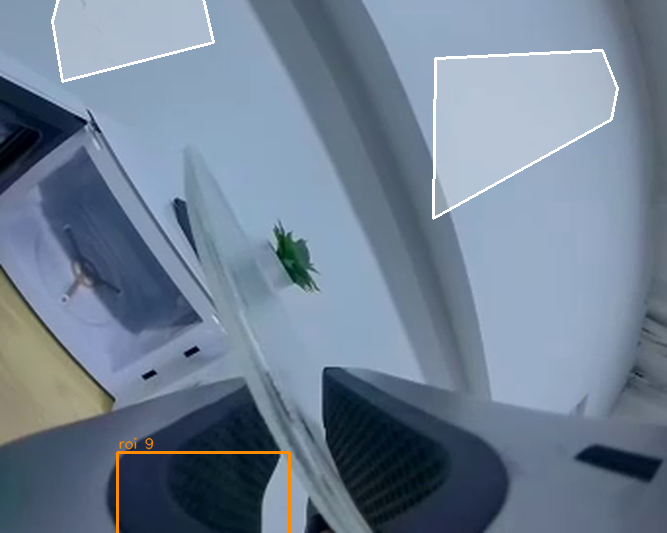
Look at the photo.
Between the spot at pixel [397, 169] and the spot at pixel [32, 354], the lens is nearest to the spot at pixel [32, 354].
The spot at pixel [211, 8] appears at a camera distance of 47.1cm.
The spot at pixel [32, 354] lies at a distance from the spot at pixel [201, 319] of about 25.1cm.
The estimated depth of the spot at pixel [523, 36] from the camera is 56.6cm.
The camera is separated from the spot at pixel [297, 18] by 53.6cm.
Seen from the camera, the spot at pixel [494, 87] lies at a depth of 58.0cm.
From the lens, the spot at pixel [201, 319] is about 37.8cm away.
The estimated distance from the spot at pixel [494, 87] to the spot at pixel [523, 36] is 20.5cm.
